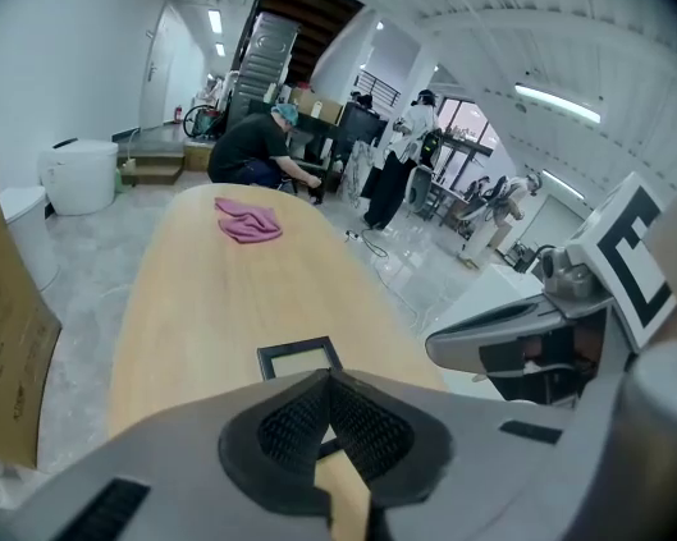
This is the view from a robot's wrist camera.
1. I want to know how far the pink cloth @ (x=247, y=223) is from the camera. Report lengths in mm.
439
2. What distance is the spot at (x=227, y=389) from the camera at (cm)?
18.6
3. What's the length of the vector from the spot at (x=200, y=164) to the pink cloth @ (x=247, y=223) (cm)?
212.0
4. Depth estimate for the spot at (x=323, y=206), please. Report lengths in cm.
207.9
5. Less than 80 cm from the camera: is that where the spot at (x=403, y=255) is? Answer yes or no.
no
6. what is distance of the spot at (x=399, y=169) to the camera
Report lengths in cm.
169.2
